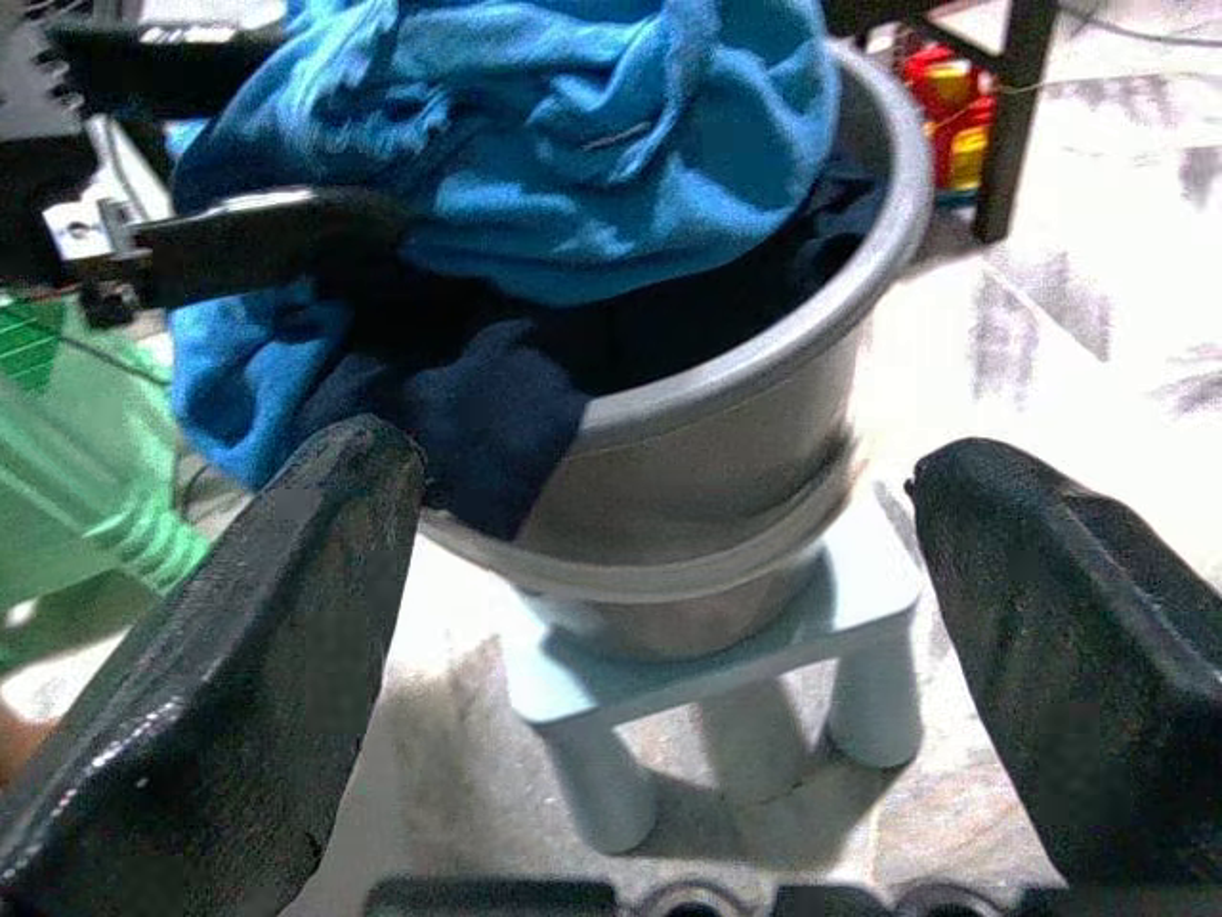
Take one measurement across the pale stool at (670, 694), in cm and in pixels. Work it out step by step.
True size ≈ 27.3 cm
Endpoints: (536, 731), (908, 630)
Apparent size = sqrt((908 - 536)^2 + (731 - 630)^2) = 385 px
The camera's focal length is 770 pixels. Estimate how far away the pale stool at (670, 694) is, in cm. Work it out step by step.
Distance = focal length * true size / apparent size = 770 * 27.3 / 385 = 54.6 cm
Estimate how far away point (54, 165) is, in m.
0.198
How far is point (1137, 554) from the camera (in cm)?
6.8
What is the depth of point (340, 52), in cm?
23.0
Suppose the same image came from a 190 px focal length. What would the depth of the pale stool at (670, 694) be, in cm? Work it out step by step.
Distance = focal length * true size / apparent size = 190 * 27.3 / 385 = 13.5 cm
